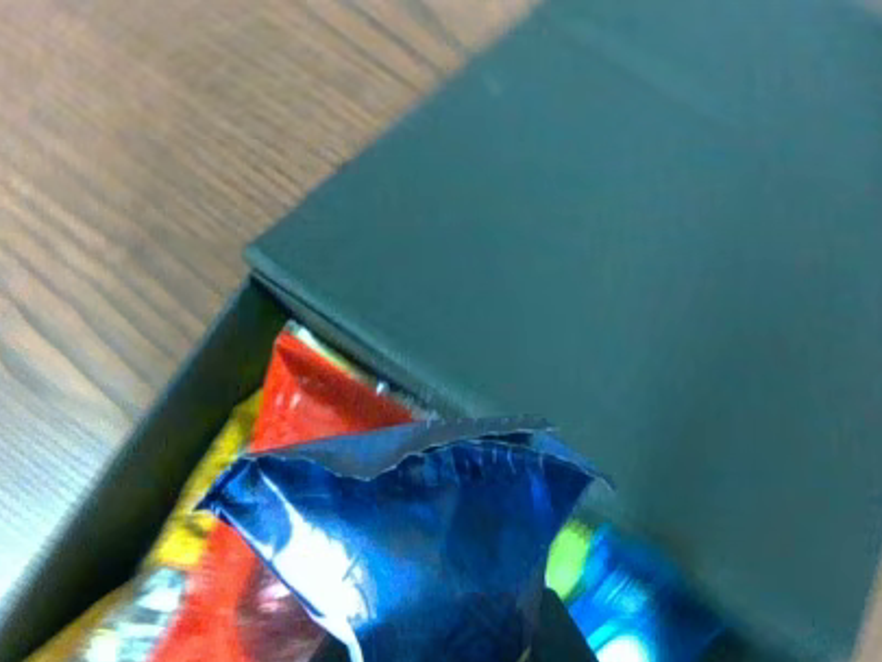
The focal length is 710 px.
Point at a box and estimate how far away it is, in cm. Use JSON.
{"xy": [637, 249], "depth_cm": 23.6}
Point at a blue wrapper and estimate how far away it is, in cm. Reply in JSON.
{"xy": [399, 519], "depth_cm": 7.1}
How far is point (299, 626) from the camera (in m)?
0.183
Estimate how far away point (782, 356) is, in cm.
22.7
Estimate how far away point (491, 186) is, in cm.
23.5
